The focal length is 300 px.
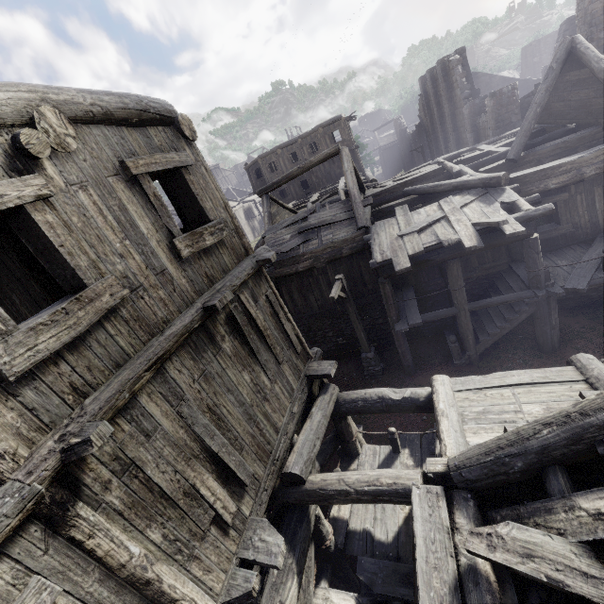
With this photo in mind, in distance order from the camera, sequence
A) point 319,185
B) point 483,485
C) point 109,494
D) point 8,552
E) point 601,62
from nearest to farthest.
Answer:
point 8,552
point 109,494
point 483,485
point 601,62
point 319,185

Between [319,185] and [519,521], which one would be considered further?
[319,185]

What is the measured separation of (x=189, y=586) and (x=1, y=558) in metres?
1.88

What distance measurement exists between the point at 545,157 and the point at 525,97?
8993mm

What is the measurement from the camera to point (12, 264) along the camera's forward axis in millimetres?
4871

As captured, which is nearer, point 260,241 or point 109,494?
point 109,494

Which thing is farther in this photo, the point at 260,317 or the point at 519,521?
the point at 260,317

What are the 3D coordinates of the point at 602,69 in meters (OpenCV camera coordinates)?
(10.35, -8.01, 10.40)

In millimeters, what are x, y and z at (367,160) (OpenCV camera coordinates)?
(9740, -20950, 44844)

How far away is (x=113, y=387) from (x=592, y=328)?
14412 millimetres

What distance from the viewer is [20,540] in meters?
2.32

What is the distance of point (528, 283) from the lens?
10.2 meters

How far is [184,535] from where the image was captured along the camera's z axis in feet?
11.2

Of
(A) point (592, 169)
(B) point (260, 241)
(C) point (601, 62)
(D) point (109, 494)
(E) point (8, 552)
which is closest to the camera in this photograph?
(E) point (8, 552)

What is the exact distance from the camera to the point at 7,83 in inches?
117

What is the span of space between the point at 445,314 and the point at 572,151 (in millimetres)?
8258

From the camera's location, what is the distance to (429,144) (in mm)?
37688

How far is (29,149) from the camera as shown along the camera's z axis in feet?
9.48

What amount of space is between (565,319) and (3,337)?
15.5 m

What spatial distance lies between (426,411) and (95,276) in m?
6.10

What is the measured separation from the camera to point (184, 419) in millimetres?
3762

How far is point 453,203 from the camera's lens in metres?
10.5

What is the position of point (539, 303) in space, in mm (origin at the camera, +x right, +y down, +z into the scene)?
(7718, 46, 9820)
